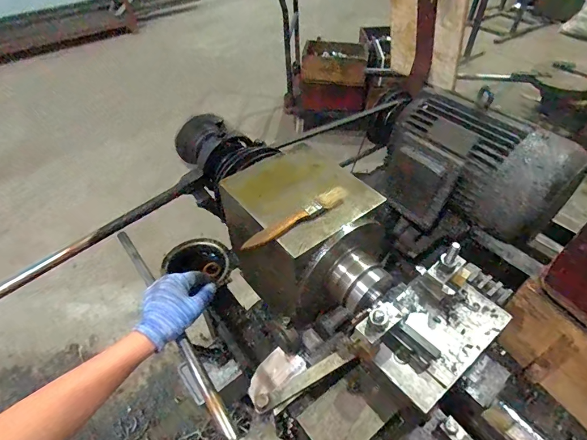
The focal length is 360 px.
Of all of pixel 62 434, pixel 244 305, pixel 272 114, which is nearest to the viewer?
pixel 62 434

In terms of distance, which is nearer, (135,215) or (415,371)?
(415,371)

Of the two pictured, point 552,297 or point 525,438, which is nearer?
point 525,438

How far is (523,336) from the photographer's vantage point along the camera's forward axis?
582 mm

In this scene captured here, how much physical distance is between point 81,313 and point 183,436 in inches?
26.17

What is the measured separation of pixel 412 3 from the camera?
0.862 meters

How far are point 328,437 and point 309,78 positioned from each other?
88.02 inches

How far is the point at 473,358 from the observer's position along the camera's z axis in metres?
0.422

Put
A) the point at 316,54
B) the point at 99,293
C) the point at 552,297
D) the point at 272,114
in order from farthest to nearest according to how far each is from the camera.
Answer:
the point at 272,114, the point at 316,54, the point at 99,293, the point at 552,297

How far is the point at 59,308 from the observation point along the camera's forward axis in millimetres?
1435

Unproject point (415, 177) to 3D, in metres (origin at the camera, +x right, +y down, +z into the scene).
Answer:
(0.213, -0.074, 0.636)

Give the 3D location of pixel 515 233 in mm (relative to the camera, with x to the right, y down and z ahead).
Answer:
(373, 23, 607)

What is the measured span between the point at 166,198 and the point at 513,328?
0.616 m

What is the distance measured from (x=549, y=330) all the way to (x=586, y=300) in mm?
92

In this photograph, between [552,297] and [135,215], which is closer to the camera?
[552,297]

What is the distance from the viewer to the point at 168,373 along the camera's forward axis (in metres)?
1.313

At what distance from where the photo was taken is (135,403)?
1253mm

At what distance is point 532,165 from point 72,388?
69.3 centimetres

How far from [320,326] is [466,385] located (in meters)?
0.199

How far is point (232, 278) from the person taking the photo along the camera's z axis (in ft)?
2.312

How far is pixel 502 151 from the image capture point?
59.1 cm

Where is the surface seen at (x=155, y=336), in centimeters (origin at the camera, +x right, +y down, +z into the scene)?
(-17.7, 14.9, 46.5)

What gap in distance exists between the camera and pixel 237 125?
9.056 feet
